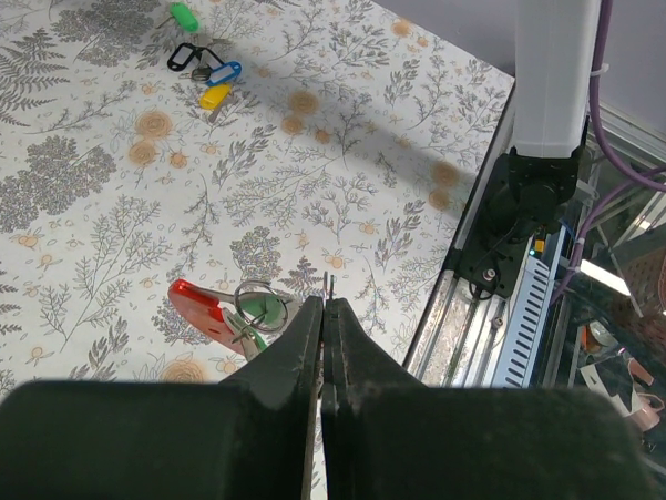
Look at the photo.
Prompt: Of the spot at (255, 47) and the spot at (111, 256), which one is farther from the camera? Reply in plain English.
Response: the spot at (255, 47)

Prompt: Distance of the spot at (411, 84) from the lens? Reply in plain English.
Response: Approximately 60.5 cm.

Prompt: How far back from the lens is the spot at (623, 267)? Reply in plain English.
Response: The depth is 55.6 cm.

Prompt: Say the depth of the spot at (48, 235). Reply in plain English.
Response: Approximately 41.5 cm.

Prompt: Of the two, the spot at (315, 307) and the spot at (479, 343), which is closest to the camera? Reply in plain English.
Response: The spot at (315, 307) sits closer.

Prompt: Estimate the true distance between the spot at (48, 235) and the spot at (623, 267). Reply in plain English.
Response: About 67.2 cm apart.

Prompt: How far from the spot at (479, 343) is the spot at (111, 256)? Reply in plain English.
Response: I'd say 39.1 cm.

